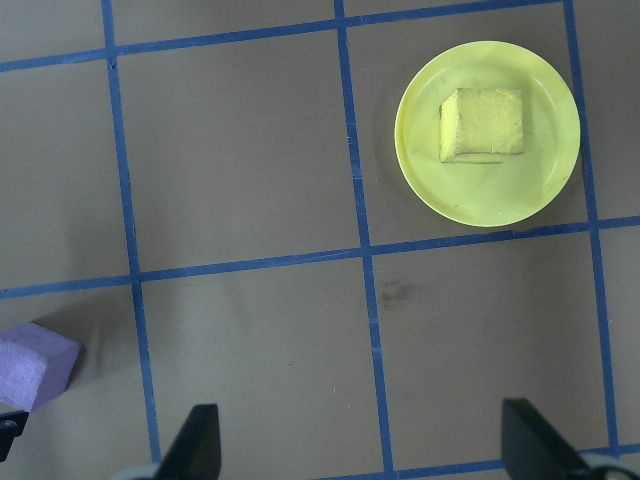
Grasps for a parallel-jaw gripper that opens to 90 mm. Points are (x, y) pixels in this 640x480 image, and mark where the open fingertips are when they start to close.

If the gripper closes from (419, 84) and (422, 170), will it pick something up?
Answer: No

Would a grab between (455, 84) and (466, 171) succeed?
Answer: Yes

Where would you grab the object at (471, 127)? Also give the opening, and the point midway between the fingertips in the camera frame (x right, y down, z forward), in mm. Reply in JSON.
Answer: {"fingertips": [[482, 172], [485, 86]], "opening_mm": 82, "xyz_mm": [154, -106, 446]}

